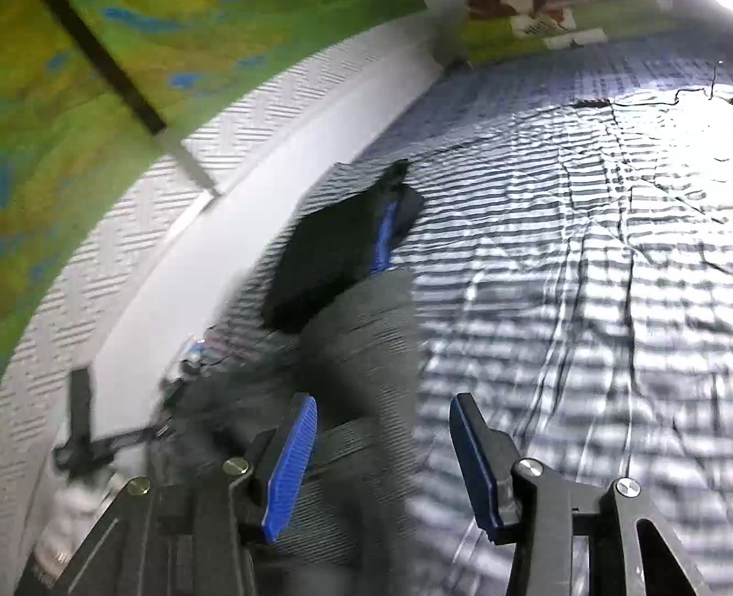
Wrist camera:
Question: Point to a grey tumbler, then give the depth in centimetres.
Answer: I can't tell, because I don't see any grey tumbler.

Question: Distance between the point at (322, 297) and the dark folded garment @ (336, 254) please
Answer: approx. 5.8 centimetres

